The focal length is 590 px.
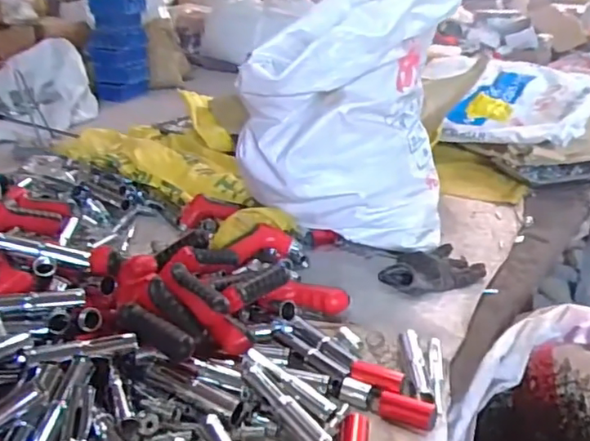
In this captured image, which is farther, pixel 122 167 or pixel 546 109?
pixel 546 109

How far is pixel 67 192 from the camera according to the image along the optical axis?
123.0 cm

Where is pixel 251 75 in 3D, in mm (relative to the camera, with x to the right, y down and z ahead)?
(-74, -246, 984)

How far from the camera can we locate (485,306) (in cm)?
91.7

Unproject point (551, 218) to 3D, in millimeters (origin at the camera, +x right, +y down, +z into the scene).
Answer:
(534, -5, 1250)

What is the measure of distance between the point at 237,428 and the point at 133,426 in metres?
0.116

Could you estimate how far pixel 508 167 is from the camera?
152.4 cm

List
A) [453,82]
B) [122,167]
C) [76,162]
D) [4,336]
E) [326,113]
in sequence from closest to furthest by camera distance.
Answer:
1. [4,336]
2. [326,113]
3. [122,167]
4. [76,162]
5. [453,82]

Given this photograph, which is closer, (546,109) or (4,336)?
(4,336)

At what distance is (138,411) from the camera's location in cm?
68.5

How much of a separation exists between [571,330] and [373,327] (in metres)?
0.291

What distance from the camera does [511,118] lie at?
64.55 inches

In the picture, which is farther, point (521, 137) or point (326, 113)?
point (521, 137)

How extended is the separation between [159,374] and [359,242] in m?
0.518

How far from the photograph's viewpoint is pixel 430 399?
716mm

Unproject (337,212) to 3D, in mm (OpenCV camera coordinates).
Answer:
(79, -15, 1104)

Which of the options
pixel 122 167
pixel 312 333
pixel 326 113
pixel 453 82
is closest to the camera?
pixel 312 333

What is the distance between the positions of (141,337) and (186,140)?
3.014 ft

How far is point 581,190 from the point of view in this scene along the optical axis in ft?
4.706

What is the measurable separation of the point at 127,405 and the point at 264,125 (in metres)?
0.557

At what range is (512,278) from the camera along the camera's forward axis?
1030 millimetres

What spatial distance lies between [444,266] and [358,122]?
0.290 metres

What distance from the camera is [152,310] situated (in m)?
0.732
